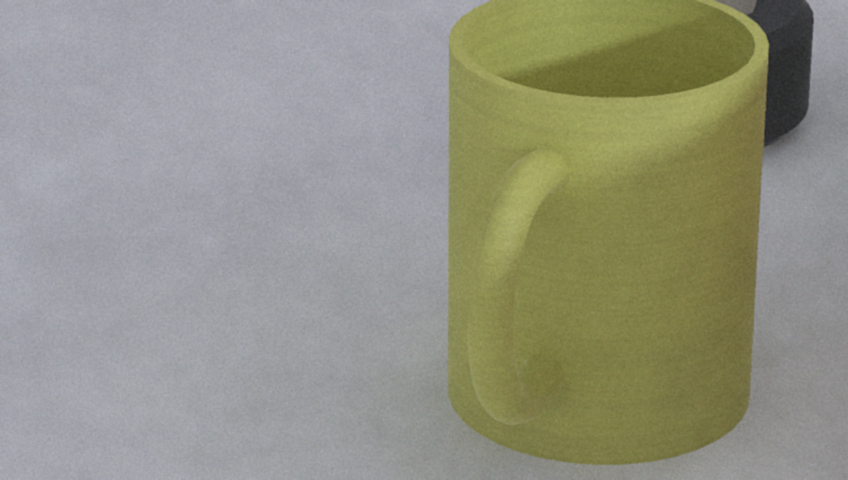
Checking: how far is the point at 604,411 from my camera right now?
67.7 cm

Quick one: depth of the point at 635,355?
67.2 cm

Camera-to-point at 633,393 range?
67.6 cm

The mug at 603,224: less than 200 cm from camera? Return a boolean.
true

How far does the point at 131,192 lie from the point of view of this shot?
81.7 cm

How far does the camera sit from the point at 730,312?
68.2 cm

